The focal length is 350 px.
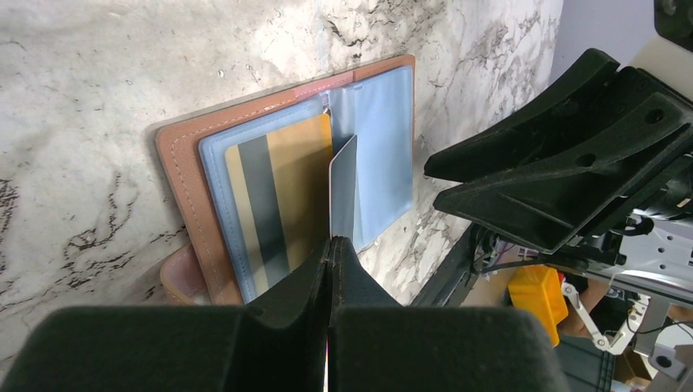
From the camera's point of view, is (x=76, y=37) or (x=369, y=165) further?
(x=369, y=165)

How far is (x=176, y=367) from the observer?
0.03 metres

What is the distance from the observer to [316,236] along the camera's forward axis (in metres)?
0.17

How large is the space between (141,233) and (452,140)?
10.38 inches

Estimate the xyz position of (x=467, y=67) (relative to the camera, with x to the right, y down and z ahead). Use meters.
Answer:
(0.100, -0.114, 0.300)

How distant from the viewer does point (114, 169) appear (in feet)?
0.34

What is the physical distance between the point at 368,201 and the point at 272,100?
0.285ft

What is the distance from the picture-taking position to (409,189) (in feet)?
0.79

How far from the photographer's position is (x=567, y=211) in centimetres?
20.7

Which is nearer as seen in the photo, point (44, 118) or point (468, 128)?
point (44, 118)

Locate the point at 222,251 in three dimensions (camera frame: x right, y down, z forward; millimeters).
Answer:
(-48, 19, 132)

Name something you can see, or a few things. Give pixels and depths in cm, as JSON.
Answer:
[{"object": "card holder", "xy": [184, 175], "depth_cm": 11.5}, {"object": "gold credit card", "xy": [278, 196], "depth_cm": 14.3}]

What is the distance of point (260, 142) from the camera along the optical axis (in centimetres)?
13.0

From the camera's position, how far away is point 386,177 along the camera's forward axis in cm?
21.2

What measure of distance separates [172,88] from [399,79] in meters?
0.12

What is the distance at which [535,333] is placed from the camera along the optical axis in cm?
3.3

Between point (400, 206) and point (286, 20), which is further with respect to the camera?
point (400, 206)
